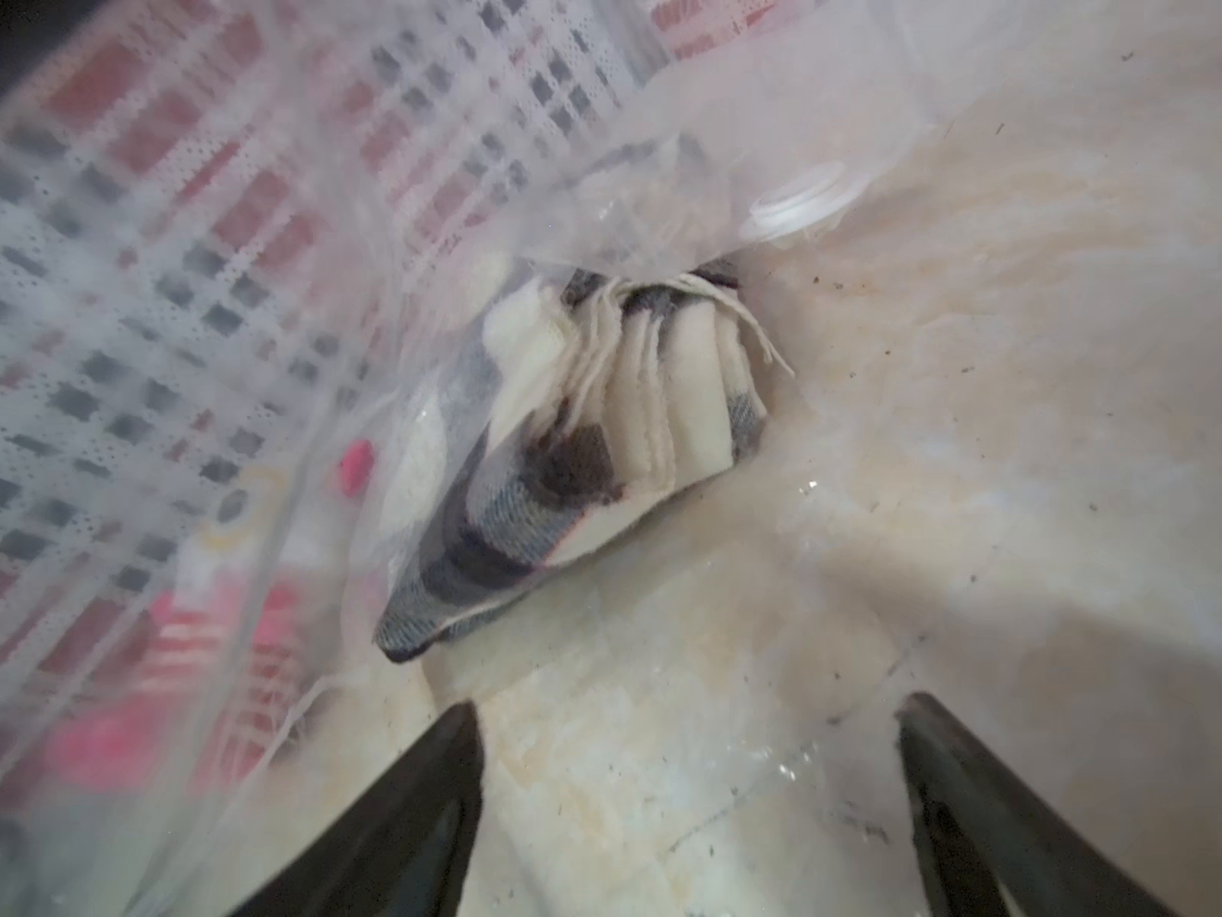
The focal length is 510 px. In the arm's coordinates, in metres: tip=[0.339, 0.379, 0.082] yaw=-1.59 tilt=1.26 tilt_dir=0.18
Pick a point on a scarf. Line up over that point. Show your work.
Scarf: at (580, 445)
Going straight down, the gripper lands at: (816, 810)
Error right in the picture ≈ -0.042 m
Error up in the picture ≈ 0.091 m
Picture right, in the arm's axes = (cos(yaw), sin(yaw)) = (cos(-1.59), sin(-1.59)) = (-0.019, -1.000)
Picture up, in the arm's axes = (-sin(yaw), cos(yaw)) = (1.000, -0.019)
Move = error right × picture right + error up × picture up = -0.042 × (-0.019, -1.000) + 0.091 × (1.000, -0.019) = (0.092, 0.040) m
Goal = tip + move = (0.339, 0.379) + (0.092, 0.040) = (0.431, 0.419) m
Length of the move = √(0.092² + 0.040²) = 0.100 m
Lined up before moving (within 0.02 m)? 0.100 ≥ 0.02, so no
